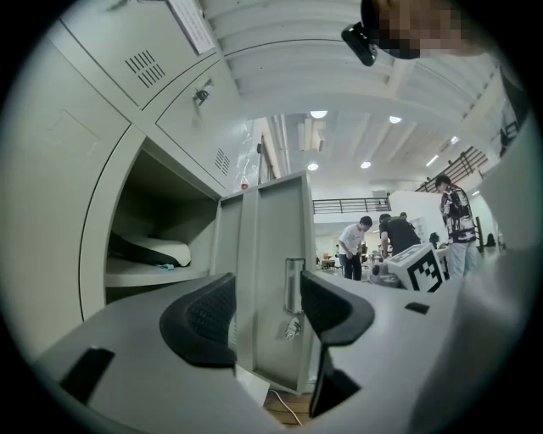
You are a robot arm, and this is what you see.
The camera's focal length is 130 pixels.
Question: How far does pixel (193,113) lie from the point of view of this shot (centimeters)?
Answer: Its depth is about 21.9 centimeters.

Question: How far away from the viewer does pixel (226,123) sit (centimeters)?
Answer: Looks like 36.0 centimeters.

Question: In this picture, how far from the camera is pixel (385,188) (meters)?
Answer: It's 5.195 meters away.

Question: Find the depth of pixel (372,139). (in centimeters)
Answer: About 375.1 centimeters from the camera.

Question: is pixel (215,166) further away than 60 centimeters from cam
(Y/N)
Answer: N

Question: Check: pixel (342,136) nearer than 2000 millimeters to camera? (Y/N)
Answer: N

